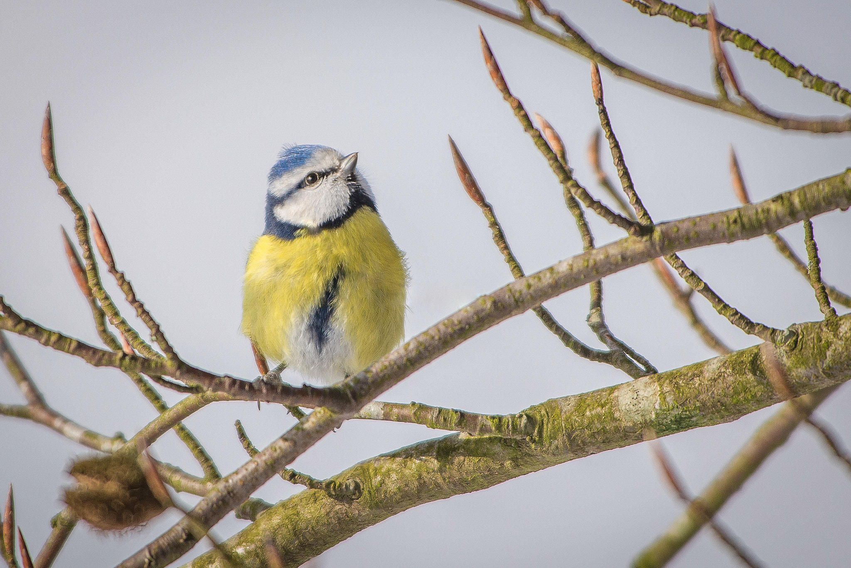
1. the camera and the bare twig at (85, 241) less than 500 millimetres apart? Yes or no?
yes
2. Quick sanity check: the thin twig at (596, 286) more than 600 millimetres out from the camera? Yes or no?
no
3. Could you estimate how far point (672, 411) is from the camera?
around 342 millimetres
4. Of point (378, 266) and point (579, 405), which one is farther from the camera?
point (378, 266)
